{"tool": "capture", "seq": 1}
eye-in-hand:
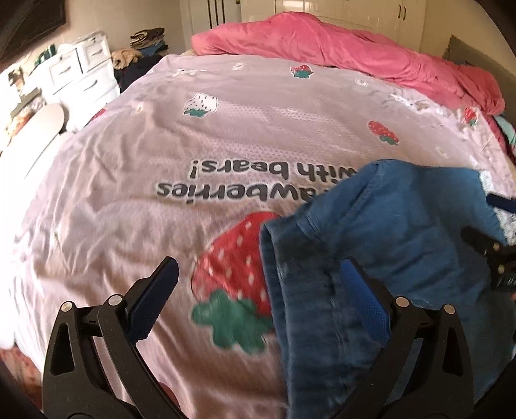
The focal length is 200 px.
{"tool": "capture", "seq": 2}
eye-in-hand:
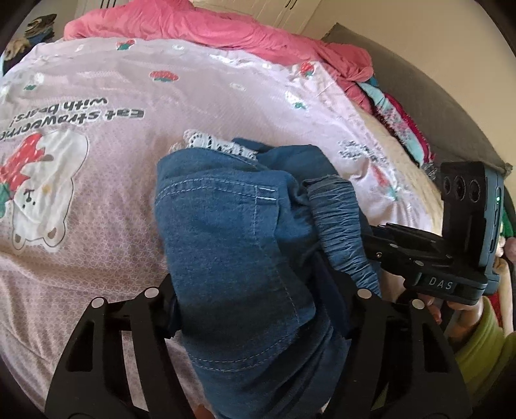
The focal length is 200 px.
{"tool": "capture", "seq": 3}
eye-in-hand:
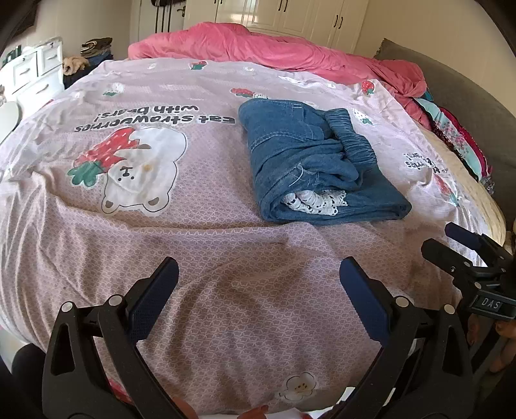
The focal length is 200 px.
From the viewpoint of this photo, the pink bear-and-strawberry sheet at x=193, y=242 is 13.5 centimeters away.
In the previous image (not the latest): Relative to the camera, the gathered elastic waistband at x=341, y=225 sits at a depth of 11.7 centimeters.
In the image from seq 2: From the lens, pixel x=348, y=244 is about 11.4 centimeters away.
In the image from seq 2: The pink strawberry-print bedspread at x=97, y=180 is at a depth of 12.9 centimeters.
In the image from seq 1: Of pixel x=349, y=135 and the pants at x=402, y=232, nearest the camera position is the pants at x=402, y=232.
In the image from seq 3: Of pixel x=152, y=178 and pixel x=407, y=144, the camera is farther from pixel x=407, y=144.
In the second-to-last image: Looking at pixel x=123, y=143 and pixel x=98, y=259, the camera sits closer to pixel x=98, y=259.
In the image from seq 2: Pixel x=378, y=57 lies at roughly 110.4 centimeters from the camera.
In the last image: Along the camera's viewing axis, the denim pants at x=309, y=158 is 13.1 centimeters out.
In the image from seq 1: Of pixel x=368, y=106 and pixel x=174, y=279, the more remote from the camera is pixel x=368, y=106.
